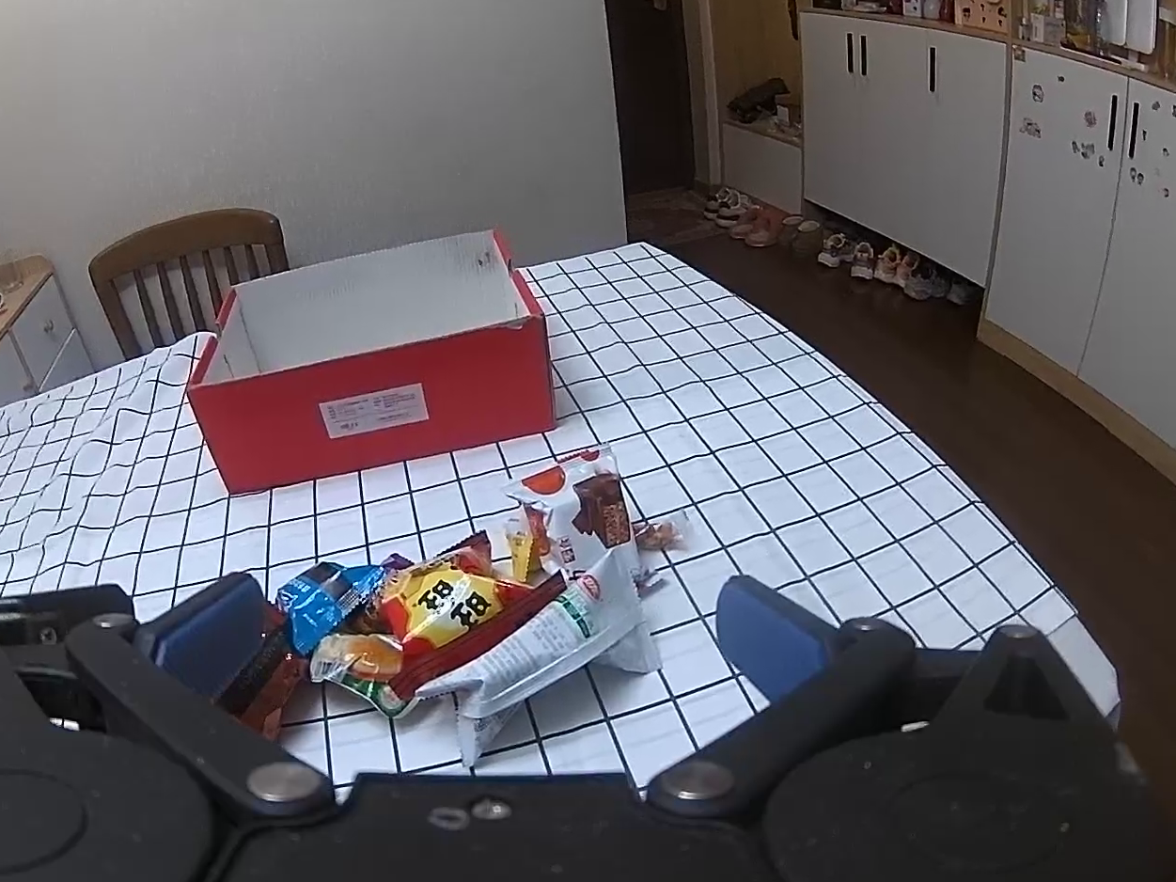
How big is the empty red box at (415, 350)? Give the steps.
Physical span ≈ 27.1 cm
Edges: (188, 398), (545, 323)
Span in the image = √((545 - 188)² + (398 - 323)²) = 365 px
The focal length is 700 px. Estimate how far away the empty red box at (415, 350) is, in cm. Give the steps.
Depth = focal length · physical span / span in the image = 700 · 27.1 / 365 = 52.0 cm
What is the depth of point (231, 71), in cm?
116.3
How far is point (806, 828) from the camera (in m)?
0.048
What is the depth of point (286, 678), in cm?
34.8
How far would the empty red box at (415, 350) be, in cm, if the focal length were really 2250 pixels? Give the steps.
Depth = focal length · physical span / span in the image = 2250 · 27.1 / 365 = 167.1 cm
